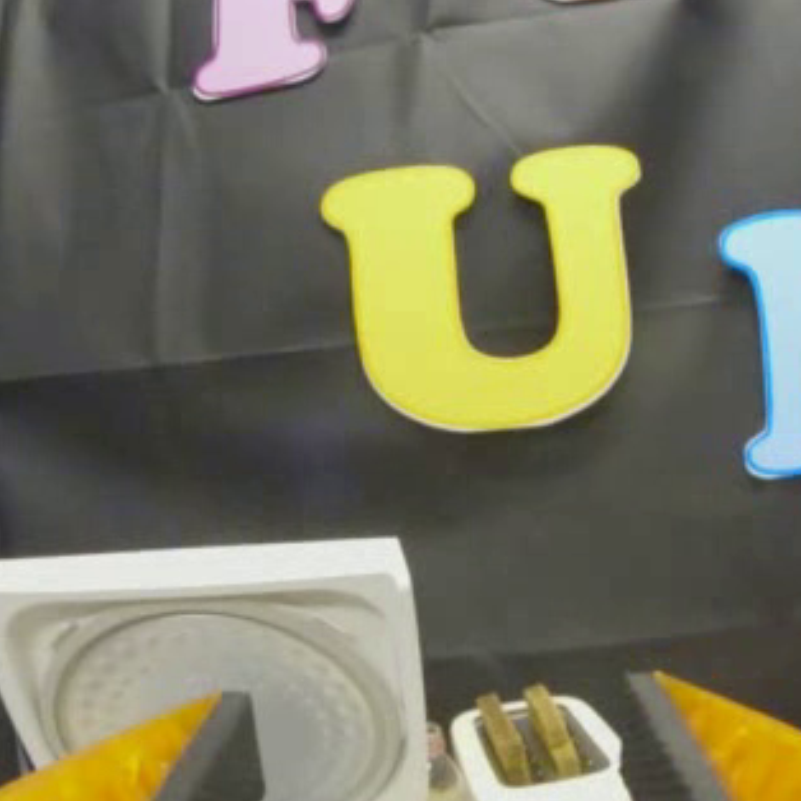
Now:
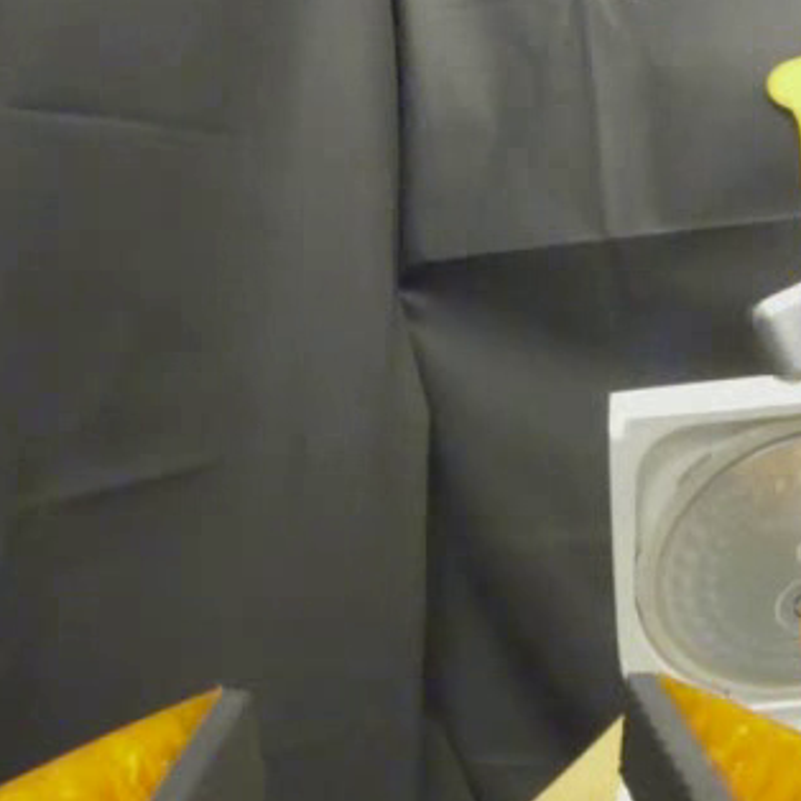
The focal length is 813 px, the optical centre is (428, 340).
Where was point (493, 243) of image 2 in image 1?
[51, 366]
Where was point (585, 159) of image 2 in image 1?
[143, 281]
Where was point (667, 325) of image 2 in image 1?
[213, 451]
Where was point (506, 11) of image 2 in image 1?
[93, 121]
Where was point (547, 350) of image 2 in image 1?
[100, 473]
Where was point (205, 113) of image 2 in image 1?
out of view
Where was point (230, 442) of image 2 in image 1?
out of view
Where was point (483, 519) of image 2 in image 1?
hidden
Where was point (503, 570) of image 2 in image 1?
hidden
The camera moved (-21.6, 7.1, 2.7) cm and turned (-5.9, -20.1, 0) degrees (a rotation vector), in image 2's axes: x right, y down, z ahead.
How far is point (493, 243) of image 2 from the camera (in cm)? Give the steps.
Match in image 1: (51, 366)
Lens distortion: too large to triangulate
Estimated depth ~ 110.9 cm
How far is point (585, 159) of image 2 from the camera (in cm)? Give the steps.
Match in image 1: (143, 281)
Lens distortion: too large to triangulate
Estimated depth ~ 105.0 cm
